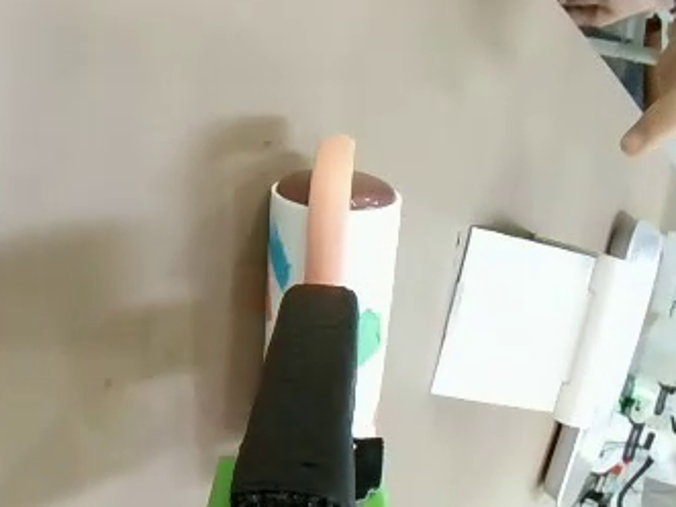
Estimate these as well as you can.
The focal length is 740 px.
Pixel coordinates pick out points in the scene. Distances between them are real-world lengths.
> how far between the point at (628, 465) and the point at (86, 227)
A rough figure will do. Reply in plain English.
They're about 2.27 m apart.
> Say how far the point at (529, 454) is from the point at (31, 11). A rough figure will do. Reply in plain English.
It's about 0.69 m.
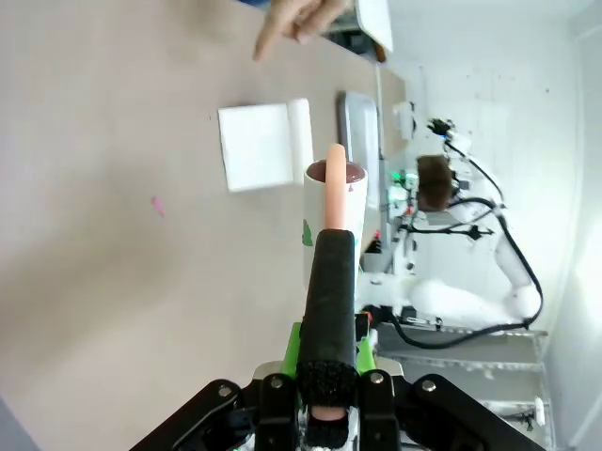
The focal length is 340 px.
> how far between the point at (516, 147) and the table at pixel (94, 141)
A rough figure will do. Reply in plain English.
They're about 3.94 m apart.
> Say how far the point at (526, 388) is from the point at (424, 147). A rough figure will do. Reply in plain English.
It's about 2.98 m.
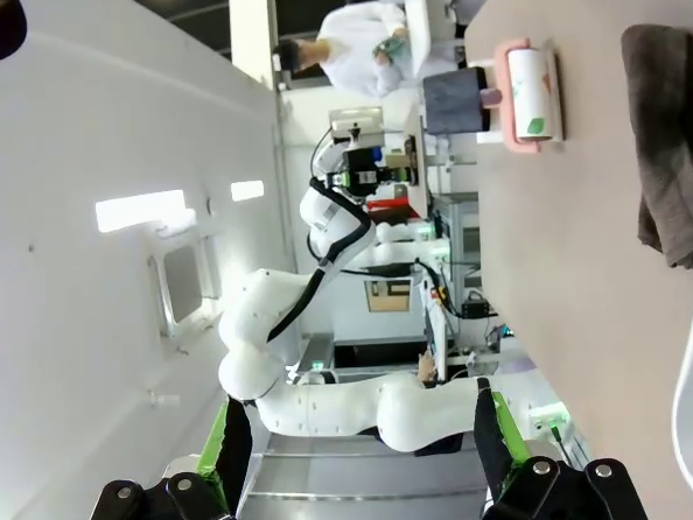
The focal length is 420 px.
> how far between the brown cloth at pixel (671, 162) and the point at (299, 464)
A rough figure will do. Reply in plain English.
They're about 4.06 m apart.
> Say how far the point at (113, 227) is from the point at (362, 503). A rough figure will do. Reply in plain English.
It's about 2.93 m.
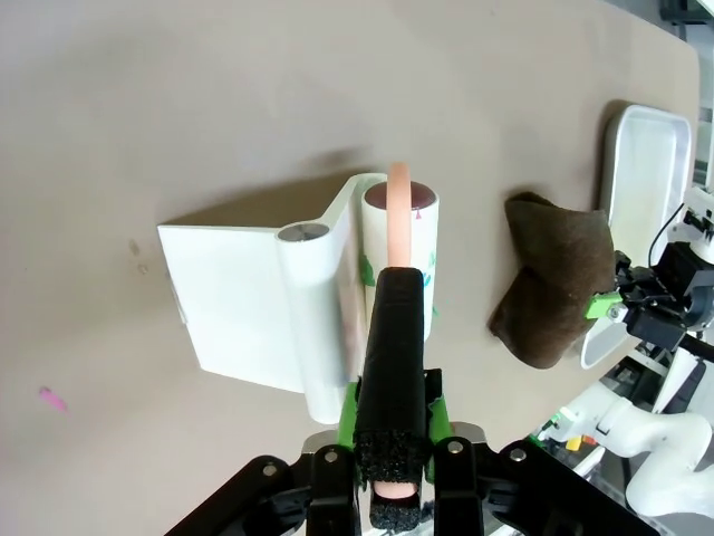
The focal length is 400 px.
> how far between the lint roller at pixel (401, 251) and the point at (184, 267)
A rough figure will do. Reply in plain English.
They're about 0.12 m apart.
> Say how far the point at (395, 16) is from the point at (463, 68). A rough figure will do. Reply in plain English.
It's about 0.07 m.
